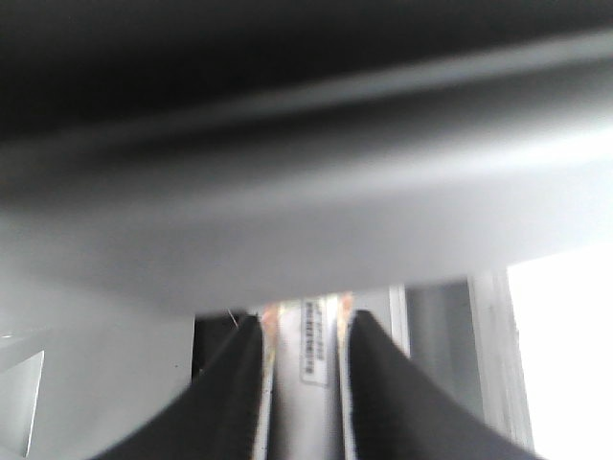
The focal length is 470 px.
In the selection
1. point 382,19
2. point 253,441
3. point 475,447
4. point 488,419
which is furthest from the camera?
point 488,419

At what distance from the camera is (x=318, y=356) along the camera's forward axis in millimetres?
93

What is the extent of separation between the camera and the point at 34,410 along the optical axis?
469mm

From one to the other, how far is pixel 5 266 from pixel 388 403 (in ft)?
0.20

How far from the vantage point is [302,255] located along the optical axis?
61mm

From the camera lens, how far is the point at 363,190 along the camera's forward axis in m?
0.05

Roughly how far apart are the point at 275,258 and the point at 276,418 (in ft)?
0.13

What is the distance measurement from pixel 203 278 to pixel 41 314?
2.6 cm

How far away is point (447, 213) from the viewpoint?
0.172 ft

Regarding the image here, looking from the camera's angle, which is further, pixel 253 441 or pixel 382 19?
pixel 253 441

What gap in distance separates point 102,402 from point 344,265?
24.34 inches

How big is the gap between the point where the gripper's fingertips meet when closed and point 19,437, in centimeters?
46.1

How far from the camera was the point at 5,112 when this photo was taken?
0.149ft

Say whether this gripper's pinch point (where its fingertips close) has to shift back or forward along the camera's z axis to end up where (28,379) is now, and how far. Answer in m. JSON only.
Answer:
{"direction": "forward", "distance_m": 0.348}

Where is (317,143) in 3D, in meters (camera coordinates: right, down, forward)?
(0.001, -0.008, 0.047)

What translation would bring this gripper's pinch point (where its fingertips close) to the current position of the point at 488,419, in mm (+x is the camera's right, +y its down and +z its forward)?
(104, 85, 161)

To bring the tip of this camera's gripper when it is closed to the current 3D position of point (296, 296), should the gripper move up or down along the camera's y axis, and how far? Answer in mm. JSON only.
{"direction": "up", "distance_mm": 20}

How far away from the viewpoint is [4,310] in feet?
0.23

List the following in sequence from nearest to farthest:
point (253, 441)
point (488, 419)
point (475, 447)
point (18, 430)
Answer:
point (475, 447) < point (253, 441) < point (488, 419) < point (18, 430)

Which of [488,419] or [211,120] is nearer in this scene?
[211,120]

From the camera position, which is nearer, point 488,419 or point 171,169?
point 171,169

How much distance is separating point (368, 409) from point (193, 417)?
1.37 inches

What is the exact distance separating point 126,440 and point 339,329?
0.05 meters

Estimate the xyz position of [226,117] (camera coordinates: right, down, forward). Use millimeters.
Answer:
(-8, -10, 45)

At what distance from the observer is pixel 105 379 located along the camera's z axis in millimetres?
593

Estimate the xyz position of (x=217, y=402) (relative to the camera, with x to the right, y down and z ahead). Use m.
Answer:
(-0.015, 0.029, 0.076)

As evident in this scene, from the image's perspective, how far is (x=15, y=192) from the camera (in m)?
0.05
